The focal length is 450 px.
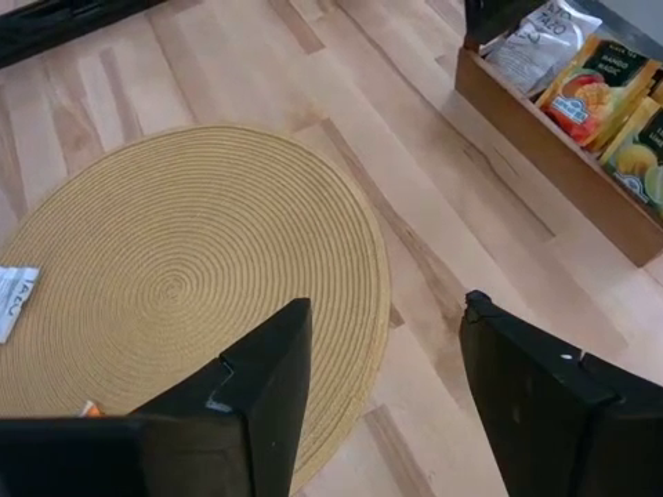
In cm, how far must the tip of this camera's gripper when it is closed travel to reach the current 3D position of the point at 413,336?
23.9

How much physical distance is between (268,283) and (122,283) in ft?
0.425

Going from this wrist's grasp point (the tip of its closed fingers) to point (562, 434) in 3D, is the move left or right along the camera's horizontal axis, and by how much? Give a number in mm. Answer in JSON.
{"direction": "right", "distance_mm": 18}

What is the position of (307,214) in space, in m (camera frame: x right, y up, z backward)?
(-0.021, 0.030, -0.398)

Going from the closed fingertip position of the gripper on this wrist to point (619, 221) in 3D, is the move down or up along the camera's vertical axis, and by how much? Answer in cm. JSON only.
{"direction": "up", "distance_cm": 3.8}

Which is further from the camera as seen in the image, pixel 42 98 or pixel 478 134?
pixel 42 98

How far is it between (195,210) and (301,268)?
12.1 centimetres

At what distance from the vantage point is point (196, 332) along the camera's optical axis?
0.362 m

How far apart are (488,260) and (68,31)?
22.40 inches

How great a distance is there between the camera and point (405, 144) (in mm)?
423

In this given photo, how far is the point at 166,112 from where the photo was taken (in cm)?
48.8

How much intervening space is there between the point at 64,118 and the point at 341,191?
1.099 ft

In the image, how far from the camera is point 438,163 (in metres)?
0.408

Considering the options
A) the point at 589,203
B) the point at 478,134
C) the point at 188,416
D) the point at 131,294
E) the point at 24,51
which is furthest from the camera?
the point at 24,51

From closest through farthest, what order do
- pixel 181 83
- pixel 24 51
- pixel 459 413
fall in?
pixel 459 413 → pixel 181 83 → pixel 24 51

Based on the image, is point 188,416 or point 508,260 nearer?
point 188,416

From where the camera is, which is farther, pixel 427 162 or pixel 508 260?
pixel 427 162

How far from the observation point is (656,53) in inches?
59.05

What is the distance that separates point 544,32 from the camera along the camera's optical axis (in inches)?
14.59

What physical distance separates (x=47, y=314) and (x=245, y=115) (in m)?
0.259

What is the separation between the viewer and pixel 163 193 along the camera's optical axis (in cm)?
43.2

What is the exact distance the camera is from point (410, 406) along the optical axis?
31.4 cm

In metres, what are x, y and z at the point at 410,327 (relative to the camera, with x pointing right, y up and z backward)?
(0.061, -0.060, -0.341)

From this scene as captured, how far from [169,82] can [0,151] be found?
0.193 meters

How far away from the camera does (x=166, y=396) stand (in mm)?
64

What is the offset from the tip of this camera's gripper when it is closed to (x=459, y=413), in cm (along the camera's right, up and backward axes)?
(7.3, -9.7, -19.9)

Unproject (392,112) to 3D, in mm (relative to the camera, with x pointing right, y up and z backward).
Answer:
(62, 135, -444)
